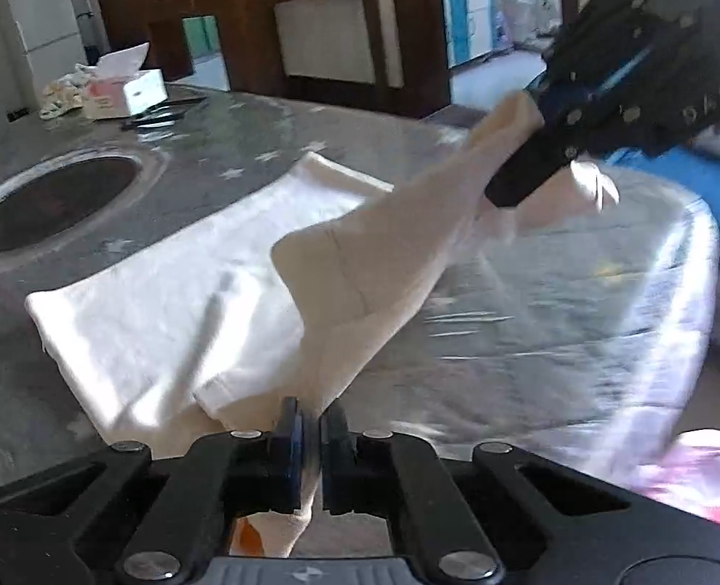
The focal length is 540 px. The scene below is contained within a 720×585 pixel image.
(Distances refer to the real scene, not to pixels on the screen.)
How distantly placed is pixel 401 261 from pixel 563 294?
16.8 centimetres

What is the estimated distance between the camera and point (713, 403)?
0.952 meters

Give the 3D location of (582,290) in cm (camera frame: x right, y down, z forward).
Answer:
(13.9, -0.1, 31.8)

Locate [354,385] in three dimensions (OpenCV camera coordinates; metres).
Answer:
(-0.002, 0.048, 0.278)

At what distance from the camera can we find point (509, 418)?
250mm

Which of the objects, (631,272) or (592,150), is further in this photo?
(631,272)

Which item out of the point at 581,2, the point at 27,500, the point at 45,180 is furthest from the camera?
the point at 581,2

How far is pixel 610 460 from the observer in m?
0.222

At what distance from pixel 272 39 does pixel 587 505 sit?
3.063 m

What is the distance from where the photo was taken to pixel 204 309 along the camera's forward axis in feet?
1.078

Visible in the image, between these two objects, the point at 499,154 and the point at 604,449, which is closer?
the point at 499,154

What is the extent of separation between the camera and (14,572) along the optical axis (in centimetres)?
4.9

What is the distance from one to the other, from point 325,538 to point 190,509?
0.154m

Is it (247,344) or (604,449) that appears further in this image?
(247,344)

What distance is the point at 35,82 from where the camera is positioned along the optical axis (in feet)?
10.746

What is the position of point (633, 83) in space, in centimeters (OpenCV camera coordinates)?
(9.8, -7.2, 16.3)

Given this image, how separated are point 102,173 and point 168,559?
62.9 centimetres

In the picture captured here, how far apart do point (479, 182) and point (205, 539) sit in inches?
6.50

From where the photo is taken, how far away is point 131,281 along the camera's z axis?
0.358 meters

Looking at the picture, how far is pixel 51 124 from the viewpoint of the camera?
840mm

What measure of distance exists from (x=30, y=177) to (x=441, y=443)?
0.661 m

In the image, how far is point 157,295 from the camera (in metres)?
0.343

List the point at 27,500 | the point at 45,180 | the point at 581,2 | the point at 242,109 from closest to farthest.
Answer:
the point at 27,500 → the point at 45,180 → the point at 242,109 → the point at 581,2
